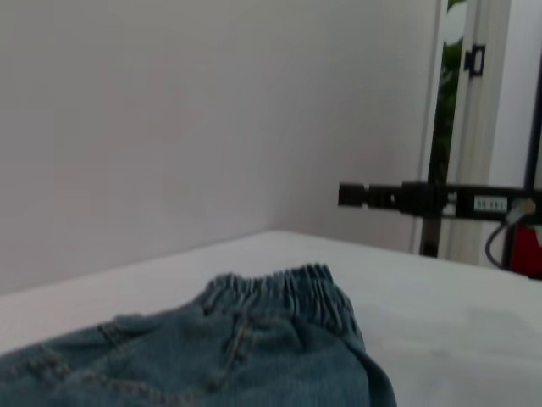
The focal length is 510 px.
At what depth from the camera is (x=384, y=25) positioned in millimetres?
1032

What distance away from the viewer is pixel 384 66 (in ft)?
3.468

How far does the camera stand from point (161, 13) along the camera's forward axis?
0.574 metres

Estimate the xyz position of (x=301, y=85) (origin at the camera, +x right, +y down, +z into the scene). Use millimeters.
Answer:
(60, -193, 824)

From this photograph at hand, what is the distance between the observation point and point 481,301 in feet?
1.675

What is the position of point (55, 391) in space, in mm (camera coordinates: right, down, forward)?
(-122, 108, 303)

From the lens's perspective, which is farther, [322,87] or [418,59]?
[418,59]

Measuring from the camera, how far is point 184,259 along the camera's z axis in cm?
61.1

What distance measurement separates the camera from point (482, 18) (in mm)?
1478

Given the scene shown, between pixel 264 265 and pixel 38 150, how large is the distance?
0.887 feet

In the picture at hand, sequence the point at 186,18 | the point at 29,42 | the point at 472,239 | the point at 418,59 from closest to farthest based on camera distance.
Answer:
the point at 29,42 → the point at 186,18 → the point at 418,59 → the point at 472,239

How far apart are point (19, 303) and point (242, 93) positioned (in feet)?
1.287

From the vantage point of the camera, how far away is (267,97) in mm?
753

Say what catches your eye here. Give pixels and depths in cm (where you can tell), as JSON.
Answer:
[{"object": "pale wall", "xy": [169, 127], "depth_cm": 60.9}, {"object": "stand", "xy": [423, 197]}]

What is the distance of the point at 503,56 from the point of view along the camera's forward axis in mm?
1440

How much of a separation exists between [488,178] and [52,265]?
130.5 centimetres

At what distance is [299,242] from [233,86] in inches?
9.07

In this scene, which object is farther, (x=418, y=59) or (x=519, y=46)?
(x=519, y=46)
